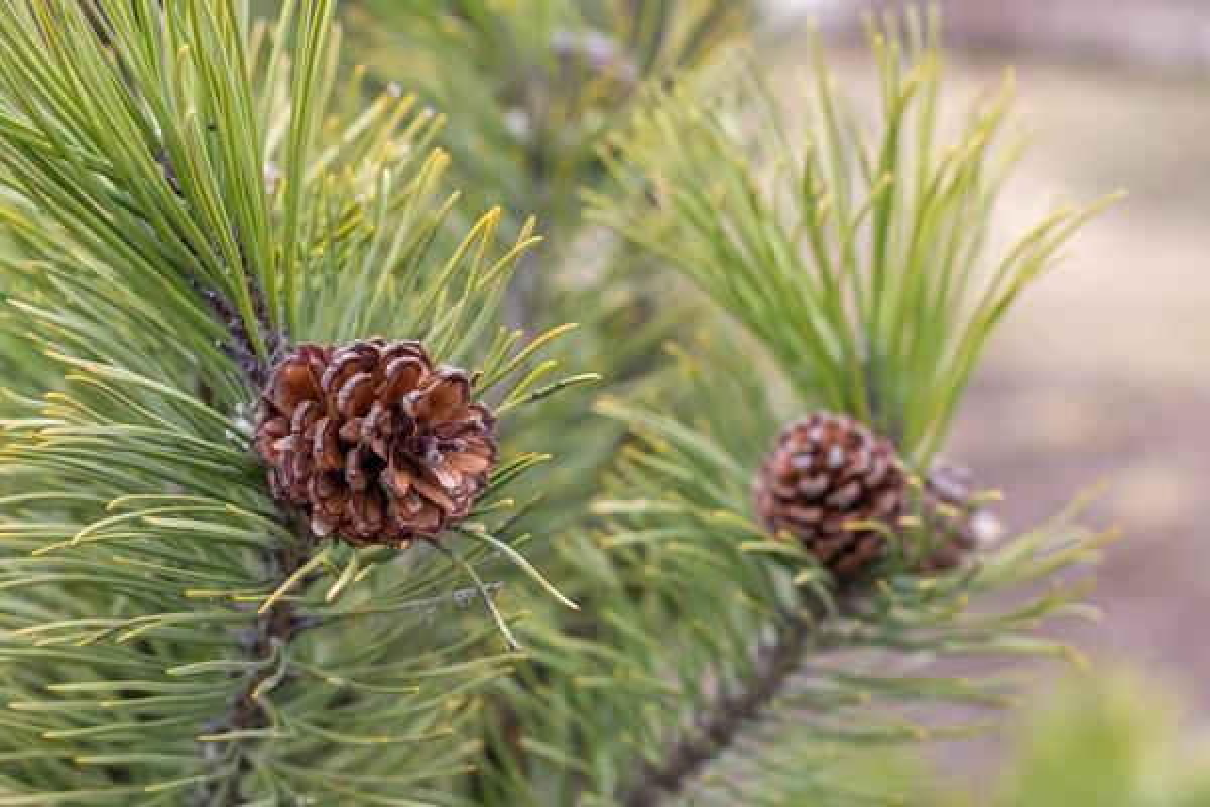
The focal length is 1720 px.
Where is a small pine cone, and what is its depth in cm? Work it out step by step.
Location: (374, 440)
Edge pixels: (261, 406), (487, 475)
Size in pixels = √((487 - 261)² + (475 - 406)²) = 236 px
True size ≈ 4.2 cm
Distance from the camera = focal length × true size / size in pixels = 1720 × 4.2 / 236 = 30.6 cm
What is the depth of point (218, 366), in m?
0.334
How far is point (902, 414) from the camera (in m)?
0.418
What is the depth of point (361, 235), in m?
0.337
